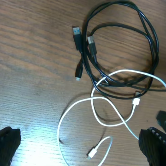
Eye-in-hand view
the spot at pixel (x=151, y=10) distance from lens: 30.2 cm
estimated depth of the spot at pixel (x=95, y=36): 27.9 cm
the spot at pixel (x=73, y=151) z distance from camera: 29.3 cm
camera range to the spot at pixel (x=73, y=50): 27.2 cm
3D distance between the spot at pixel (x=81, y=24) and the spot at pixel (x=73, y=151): 24.2 cm
